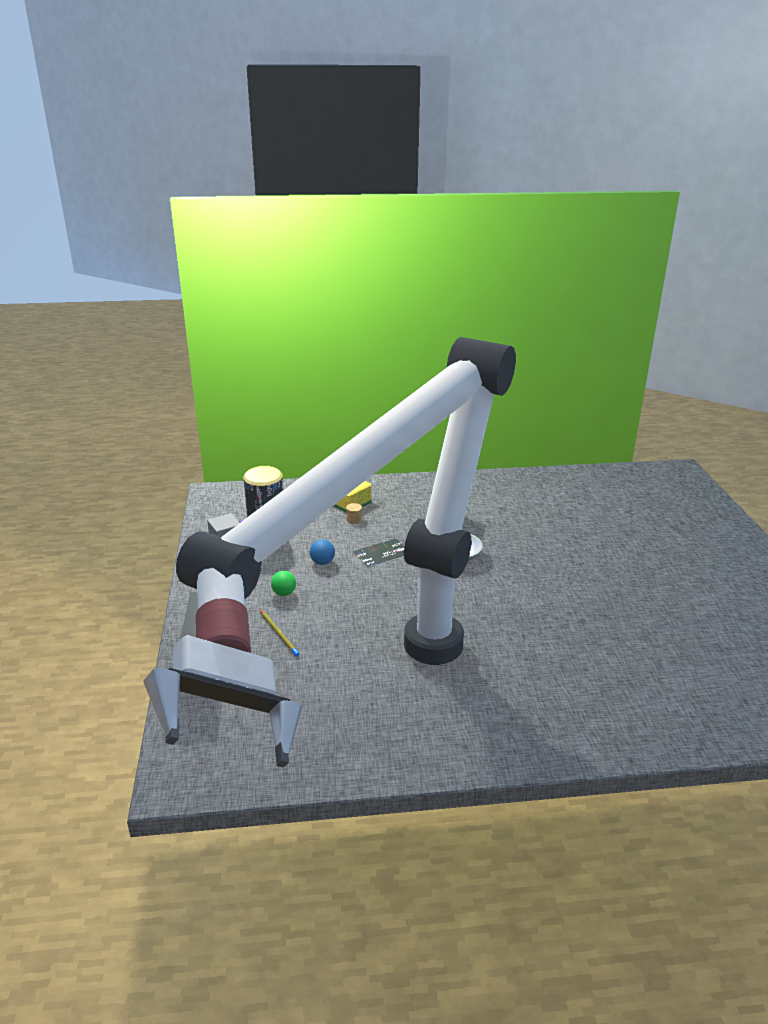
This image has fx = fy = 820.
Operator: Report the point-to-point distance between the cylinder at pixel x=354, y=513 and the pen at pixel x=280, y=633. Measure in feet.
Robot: 1.1 feet
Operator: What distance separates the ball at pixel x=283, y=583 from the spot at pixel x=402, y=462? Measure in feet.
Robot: 2.6 feet
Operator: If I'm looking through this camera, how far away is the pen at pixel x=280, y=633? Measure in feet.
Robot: 4.0 feet
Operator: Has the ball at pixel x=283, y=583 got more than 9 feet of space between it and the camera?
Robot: Nope
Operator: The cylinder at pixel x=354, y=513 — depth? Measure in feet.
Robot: 4.9 feet
